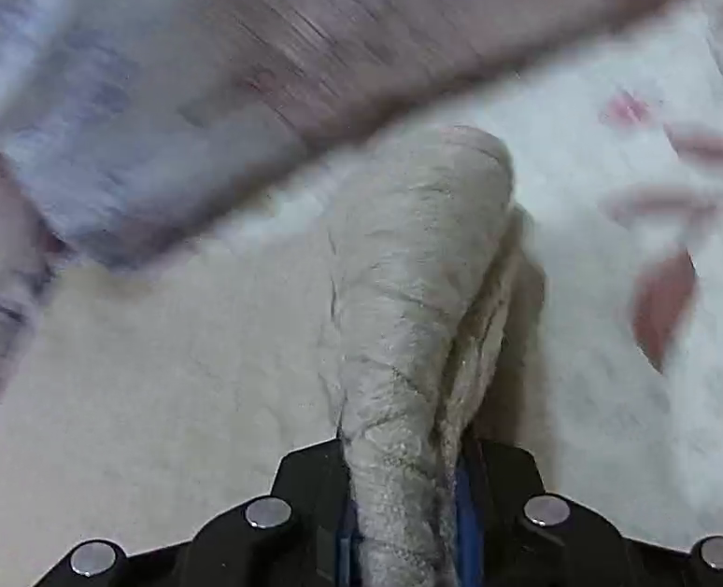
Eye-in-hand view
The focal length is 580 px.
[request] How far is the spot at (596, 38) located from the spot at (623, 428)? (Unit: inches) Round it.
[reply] The distance is about 7 in.
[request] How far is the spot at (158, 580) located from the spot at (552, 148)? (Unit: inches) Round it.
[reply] The distance is about 8 in.
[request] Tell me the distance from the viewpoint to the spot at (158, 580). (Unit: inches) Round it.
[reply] 3 in, roughly.
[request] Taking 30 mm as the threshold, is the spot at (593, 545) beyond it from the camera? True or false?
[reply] True
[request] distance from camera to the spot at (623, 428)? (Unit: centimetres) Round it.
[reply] 14 cm from the camera.
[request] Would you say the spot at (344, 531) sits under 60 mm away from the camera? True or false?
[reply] False
